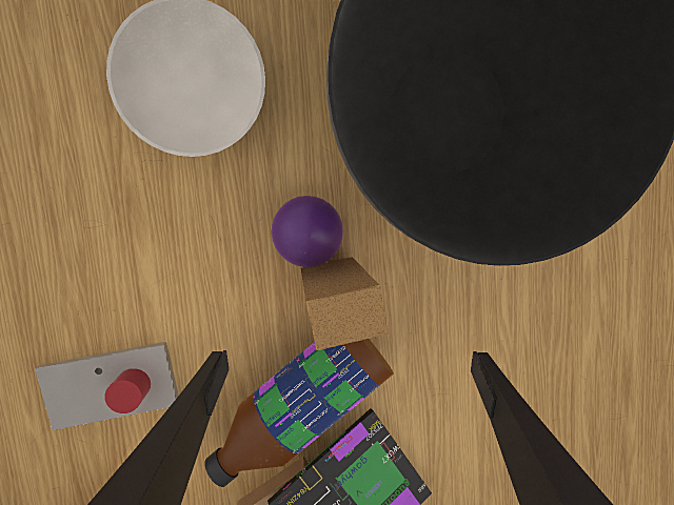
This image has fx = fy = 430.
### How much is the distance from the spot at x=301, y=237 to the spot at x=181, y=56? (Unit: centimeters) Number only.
19

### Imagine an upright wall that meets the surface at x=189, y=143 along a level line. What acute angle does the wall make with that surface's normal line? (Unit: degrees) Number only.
45

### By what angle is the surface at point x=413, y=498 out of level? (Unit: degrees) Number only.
15

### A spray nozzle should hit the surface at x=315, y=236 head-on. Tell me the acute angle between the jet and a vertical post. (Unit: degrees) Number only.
10

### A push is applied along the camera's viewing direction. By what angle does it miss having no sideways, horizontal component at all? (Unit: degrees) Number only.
10

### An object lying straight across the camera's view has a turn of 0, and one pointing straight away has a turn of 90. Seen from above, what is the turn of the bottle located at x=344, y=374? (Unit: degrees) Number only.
39

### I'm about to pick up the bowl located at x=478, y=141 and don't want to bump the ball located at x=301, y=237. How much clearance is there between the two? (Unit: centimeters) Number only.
4

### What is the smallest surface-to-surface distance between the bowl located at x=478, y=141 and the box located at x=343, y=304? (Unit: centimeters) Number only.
4

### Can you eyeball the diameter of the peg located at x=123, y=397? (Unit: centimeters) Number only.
3

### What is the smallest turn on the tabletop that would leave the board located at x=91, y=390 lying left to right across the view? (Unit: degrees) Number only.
9

